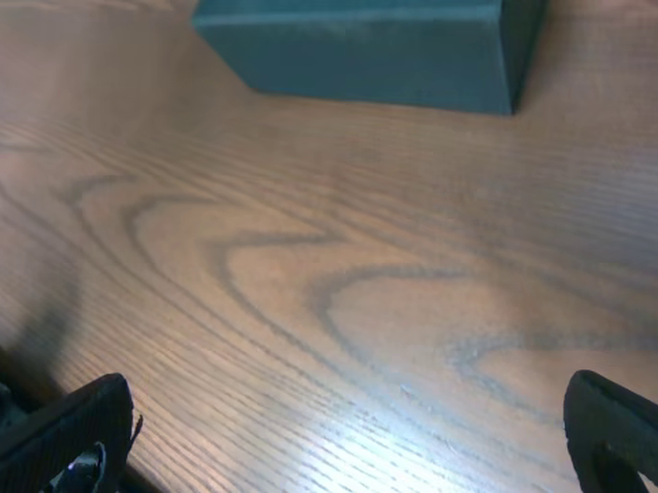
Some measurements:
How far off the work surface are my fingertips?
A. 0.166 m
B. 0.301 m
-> A
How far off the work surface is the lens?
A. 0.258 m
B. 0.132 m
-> A
